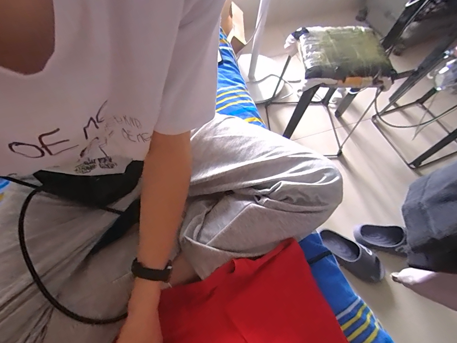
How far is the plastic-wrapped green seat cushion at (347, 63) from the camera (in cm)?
81.6
